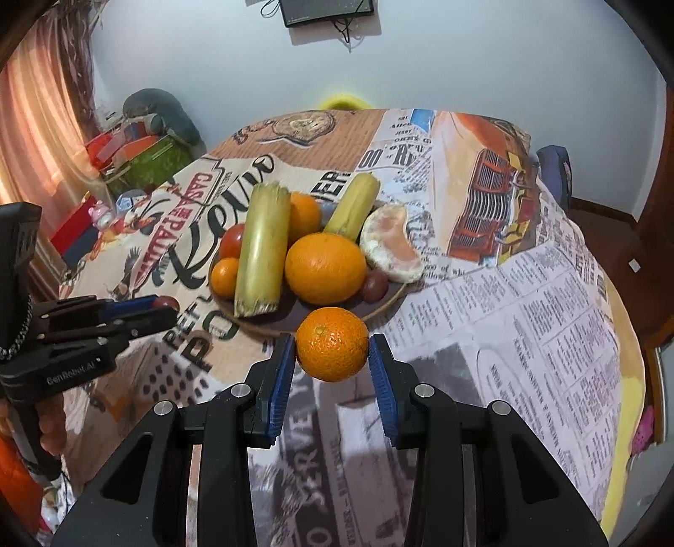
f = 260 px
1. Looking at this photo, is the dark red fruit at column 375, row 285 farther from the camera than the yellow-green stalk at column 353, row 204? Reply YES or NO.
NO.
2. Looking at this photo, is the round mandarin at column 332, row 349 farther from the camera than the smooth red tomato at column 233, row 241? Reply YES or NO.
NO.
3. Looking at this photo, is the small mandarin at column 224, row 277 farther from the camera than the spot at column 537, row 157? Reply YES or NO.
NO.
4. Looking at this photo, is the long pale green stalk at column 262, row 248 farther from the camera than the spot at column 459, row 250? Reply YES or NO.
NO.
